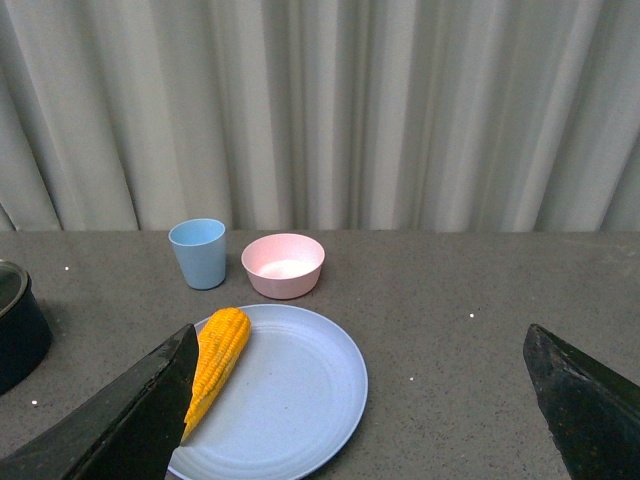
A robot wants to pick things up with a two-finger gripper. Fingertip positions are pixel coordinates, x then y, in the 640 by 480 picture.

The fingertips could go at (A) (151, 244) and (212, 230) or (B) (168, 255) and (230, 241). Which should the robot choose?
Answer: B

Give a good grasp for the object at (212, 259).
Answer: [[167, 254], [232, 242]]

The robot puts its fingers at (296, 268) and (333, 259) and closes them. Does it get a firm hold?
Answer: Yes

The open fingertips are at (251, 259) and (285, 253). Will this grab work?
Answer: No

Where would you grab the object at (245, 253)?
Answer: [[292, 266], [329, 254]]

